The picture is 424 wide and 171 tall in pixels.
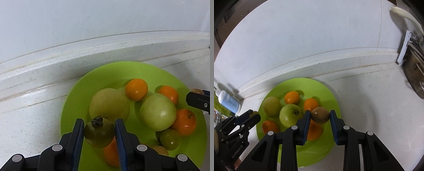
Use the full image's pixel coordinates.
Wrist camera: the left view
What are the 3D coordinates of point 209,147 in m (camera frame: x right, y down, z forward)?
(0.181, 0.104, 0.164)

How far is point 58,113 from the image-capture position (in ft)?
0.621

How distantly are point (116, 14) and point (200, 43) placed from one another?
0.314 metres

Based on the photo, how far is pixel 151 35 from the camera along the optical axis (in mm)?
250

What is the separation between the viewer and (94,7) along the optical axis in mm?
168

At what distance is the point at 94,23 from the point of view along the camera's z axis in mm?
188

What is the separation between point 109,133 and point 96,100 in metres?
0.052

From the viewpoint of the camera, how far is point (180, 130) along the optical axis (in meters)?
0.156

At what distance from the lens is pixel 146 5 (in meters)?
0.195

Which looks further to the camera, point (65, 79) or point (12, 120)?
point (65, 79)

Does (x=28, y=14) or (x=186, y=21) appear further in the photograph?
(x=186, y=21)

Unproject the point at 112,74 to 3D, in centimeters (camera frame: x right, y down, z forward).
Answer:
(1.3, -1.8, 22.4)

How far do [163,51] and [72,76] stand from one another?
210 millimetres

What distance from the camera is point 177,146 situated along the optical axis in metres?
0.162

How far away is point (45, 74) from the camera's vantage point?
200 mm

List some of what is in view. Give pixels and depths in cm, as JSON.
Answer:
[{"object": "dark green persimmon", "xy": [100, 132], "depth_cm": 10.8}, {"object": "yellow-green pear", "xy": [108, 105], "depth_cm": 15.0}]

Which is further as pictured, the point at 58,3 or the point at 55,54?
the point at 55,54

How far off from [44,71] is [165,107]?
0.591ft
